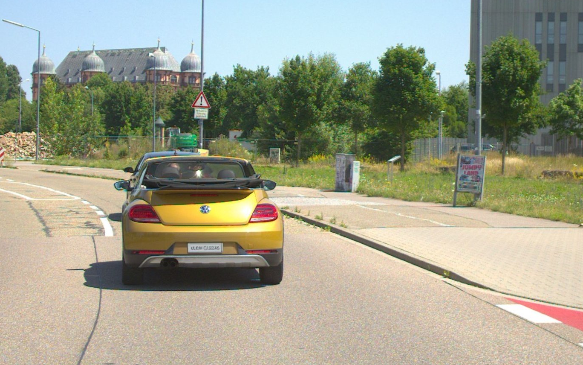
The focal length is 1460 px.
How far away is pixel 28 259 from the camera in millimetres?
19992

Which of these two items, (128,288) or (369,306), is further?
(128,288)

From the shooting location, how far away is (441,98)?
78.8 metres

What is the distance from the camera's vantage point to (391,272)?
18.1 m

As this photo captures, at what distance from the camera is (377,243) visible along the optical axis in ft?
75.3

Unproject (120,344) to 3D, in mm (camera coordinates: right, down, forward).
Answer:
(-1354, 1275, 11615)

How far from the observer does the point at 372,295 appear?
15564mm

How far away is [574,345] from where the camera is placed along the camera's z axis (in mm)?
11723

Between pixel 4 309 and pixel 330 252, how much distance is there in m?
7.74

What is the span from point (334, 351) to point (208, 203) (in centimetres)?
442

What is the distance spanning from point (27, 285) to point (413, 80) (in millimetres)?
63626

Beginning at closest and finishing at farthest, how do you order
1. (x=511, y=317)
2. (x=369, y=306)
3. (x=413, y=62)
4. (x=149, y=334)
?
(x=149, y=334) < (x=511, y=317) < (x=369, y=306) < (x=413, y=62)

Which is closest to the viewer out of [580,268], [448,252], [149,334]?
[149,334]

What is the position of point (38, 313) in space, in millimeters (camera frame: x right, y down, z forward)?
(-2519, 1302, 14602)

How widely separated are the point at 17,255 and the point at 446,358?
1104 centimetres

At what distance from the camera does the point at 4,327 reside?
12.7 metres

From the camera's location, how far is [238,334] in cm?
1228

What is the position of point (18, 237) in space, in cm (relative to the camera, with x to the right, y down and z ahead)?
(-468, 94, 2511)

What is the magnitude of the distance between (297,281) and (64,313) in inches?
117

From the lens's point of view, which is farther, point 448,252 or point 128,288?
point 448,252

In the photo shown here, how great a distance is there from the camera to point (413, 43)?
79.7 metres

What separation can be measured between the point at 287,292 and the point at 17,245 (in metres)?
8.37
